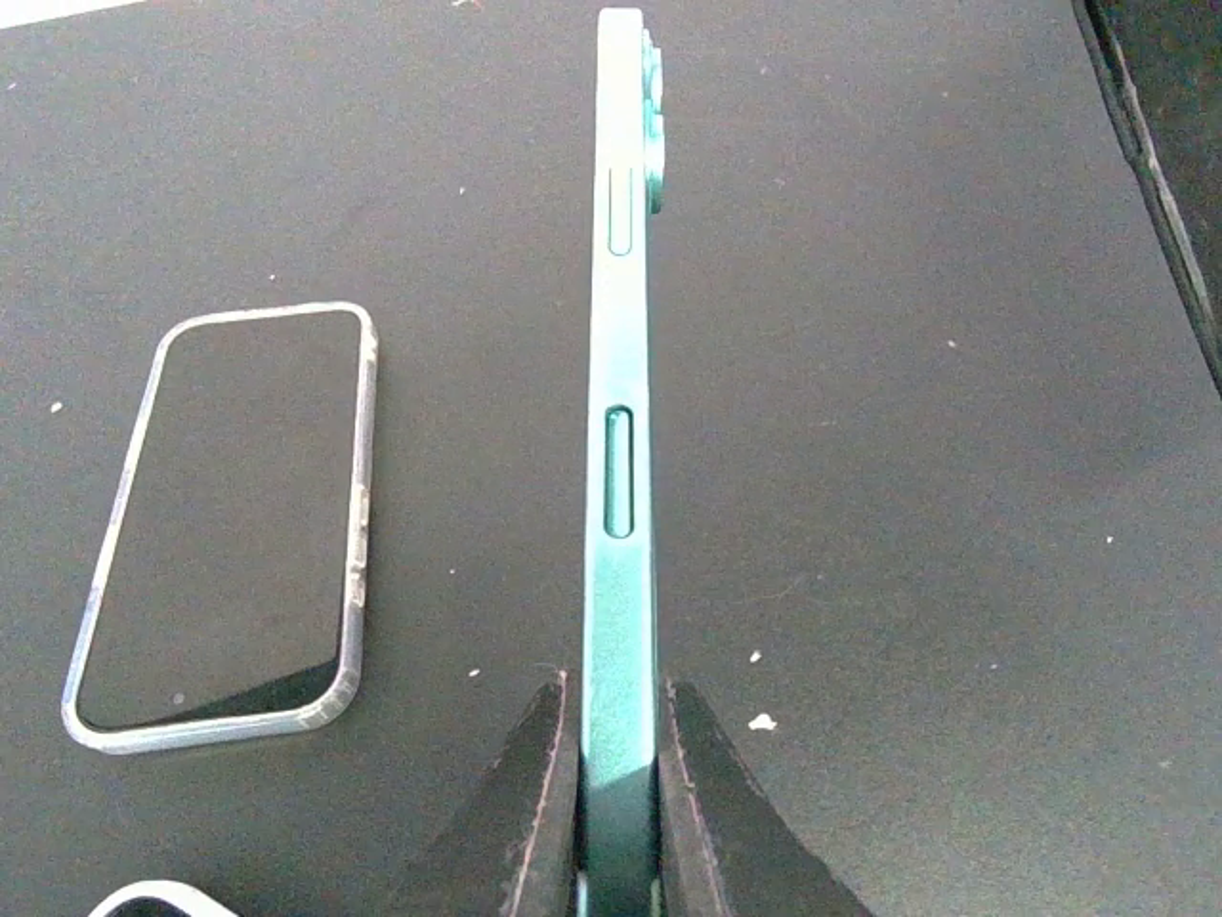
How broad is the phone located at <222, 621>? Tell me briefly.
=> Side to side, the width of the phone located at <222, 621> is about 0.080 m.
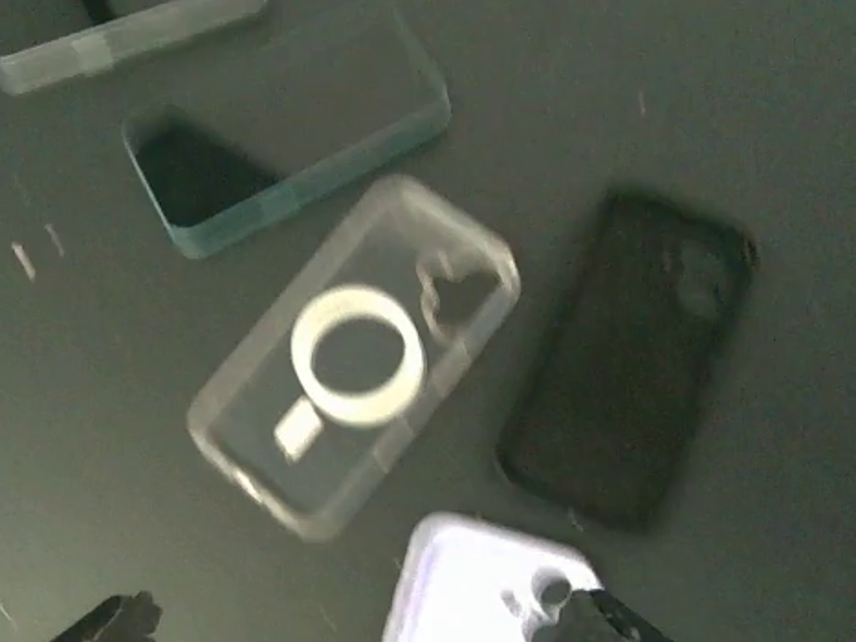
How broad is the black case located at <598, 431>? Tell me briefly.
=> Side to side, the width of the black case located at <598, 431> is about 0.069 m.
